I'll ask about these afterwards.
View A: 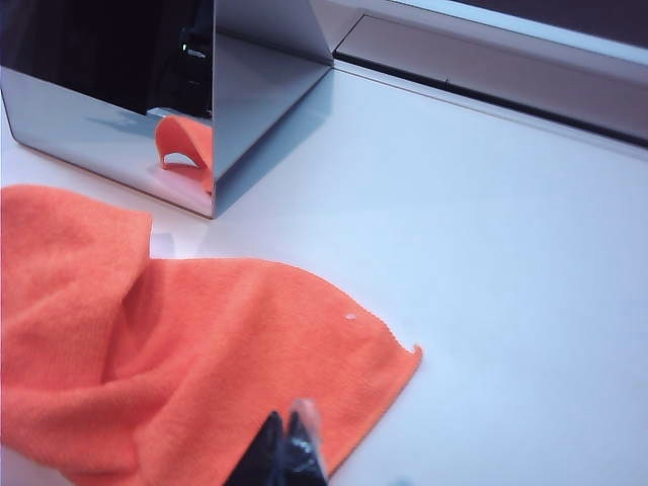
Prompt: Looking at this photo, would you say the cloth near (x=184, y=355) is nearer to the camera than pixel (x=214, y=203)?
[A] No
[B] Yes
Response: [B]

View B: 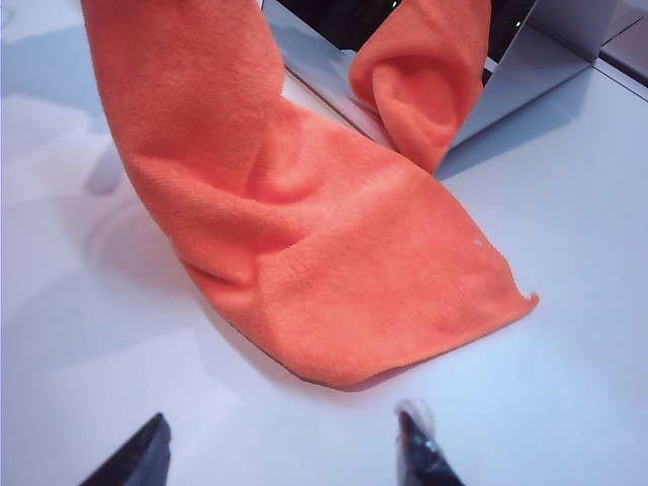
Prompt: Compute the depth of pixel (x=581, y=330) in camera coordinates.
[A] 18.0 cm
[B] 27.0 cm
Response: [B]

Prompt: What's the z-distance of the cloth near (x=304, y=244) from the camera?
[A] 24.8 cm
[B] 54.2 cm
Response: [A]

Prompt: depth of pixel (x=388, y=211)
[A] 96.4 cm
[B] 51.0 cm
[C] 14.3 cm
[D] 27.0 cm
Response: [D]

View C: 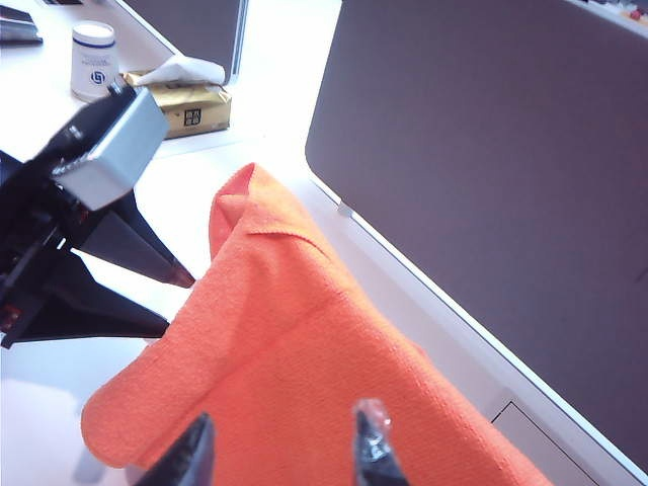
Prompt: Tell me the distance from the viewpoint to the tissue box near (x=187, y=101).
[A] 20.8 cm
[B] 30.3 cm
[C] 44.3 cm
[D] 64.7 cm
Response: [D]

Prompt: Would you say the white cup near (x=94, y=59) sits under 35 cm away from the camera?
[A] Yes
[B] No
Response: [B]

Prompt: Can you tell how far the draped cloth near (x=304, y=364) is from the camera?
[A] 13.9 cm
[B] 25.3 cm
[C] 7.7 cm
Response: [B]

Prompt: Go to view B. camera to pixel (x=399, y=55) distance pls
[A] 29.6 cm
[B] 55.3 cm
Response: [A]

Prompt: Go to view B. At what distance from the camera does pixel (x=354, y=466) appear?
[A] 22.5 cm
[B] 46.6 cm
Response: [A]

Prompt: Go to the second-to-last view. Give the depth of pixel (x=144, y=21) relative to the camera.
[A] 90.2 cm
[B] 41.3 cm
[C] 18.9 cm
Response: [C]

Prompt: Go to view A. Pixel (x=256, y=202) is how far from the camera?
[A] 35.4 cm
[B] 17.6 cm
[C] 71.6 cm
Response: [A]

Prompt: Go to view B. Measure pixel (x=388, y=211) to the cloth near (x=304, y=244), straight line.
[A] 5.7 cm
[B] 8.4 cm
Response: [A]

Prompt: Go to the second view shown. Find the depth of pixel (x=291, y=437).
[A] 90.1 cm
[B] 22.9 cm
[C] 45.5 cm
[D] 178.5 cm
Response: [B]

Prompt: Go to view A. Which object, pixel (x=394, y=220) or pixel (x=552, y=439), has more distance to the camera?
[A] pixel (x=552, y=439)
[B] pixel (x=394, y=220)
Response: [B]

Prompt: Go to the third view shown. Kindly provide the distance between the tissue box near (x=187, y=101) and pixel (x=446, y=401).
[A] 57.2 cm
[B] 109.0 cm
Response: [A]

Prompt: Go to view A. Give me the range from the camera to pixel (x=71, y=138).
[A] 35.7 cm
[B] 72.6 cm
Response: [A]

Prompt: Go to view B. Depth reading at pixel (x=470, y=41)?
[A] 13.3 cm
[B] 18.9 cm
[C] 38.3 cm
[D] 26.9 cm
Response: [D]

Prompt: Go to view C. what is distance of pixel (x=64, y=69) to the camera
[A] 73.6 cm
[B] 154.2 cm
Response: [A]

